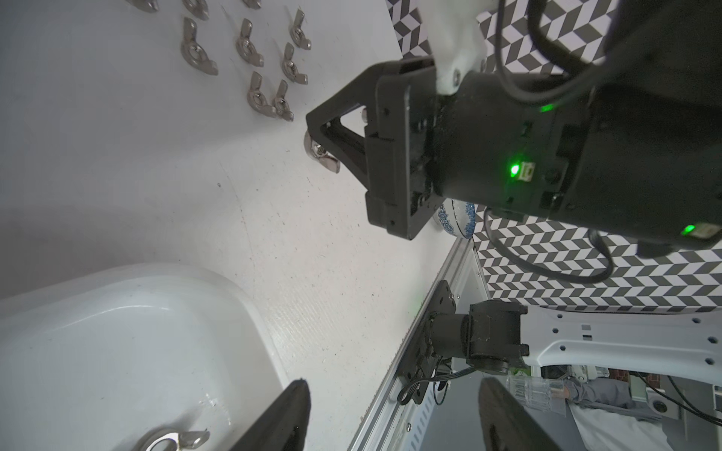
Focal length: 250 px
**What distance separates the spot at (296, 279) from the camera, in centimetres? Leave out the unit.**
23.7

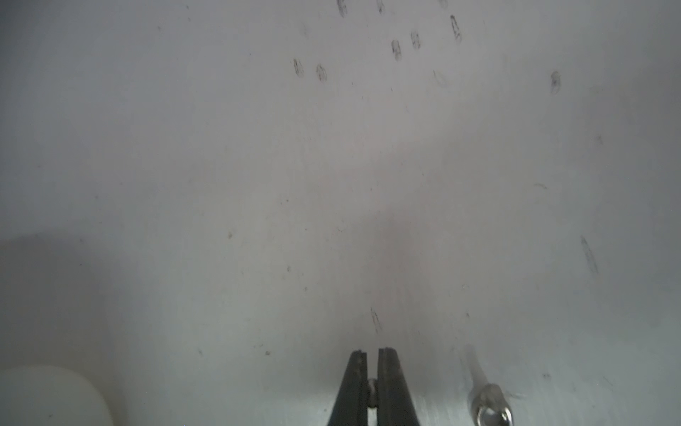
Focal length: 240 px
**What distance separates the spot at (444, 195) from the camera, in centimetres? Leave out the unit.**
11.2

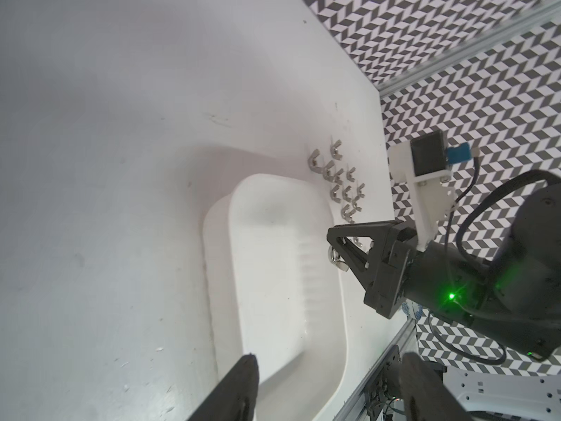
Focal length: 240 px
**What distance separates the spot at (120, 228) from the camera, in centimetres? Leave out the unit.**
21.1

